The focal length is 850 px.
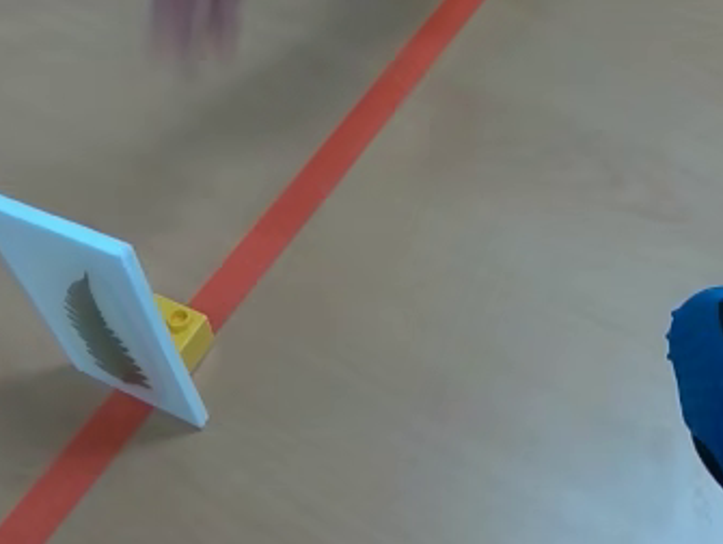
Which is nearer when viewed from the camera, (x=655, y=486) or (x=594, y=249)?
(x=655, y=486)

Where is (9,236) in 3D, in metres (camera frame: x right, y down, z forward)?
(-0.116, -0.012, 0.285)

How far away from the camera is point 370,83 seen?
1.496ft

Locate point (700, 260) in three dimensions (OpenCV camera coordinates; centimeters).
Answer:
(15.6, -0.5, 38.1)

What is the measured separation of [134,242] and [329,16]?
0.179 m

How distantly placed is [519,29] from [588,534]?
285 millimetres

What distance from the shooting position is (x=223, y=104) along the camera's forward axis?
452mm

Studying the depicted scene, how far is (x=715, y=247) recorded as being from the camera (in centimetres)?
38.5

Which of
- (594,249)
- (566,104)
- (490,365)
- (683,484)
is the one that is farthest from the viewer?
(566,104)

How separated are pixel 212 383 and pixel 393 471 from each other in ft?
0.283

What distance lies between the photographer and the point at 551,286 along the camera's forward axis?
1.240 ft

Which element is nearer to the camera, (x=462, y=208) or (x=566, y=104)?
(x=462, y=208)

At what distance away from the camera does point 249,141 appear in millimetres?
436

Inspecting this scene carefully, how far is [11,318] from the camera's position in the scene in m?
0.383

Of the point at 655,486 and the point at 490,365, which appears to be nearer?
the point at 655,486

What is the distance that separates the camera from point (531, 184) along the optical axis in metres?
0.411

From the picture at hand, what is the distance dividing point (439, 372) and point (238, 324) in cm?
9.1

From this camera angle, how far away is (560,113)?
0.437m

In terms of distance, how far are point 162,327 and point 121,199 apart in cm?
14.6

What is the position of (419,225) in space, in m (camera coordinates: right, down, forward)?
(0.028, -0.022, 0.401)

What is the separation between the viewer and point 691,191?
404 mm

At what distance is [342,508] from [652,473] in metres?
0.123

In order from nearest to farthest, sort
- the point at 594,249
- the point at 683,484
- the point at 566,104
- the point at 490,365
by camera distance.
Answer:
the point at 683,484 < the point at 490,365 < the point at 594,249 < the point at 566,104
